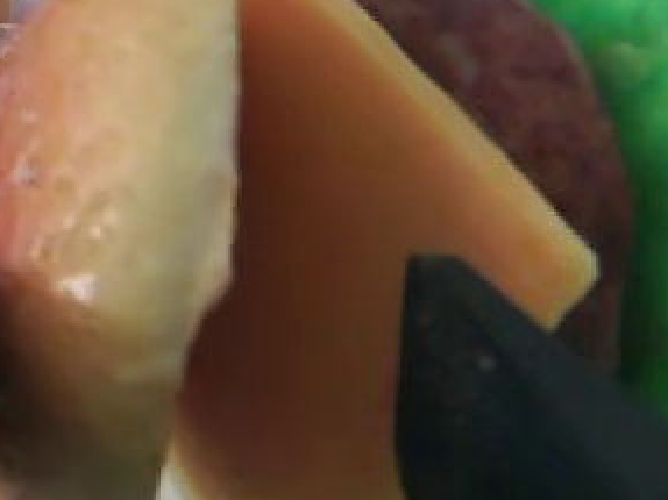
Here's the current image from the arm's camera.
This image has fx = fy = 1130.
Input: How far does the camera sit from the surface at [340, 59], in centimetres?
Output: Approx. 13.4 cm.
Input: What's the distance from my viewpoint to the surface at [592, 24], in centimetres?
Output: Approx. 16.0 cm.
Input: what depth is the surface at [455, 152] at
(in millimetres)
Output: Approx. 126 mm.
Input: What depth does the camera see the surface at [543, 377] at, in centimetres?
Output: Approx. 9.6 cm.
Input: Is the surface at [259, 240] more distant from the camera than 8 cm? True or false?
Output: True.
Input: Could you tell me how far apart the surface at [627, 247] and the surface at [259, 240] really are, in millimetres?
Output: Approx. 45 mm.
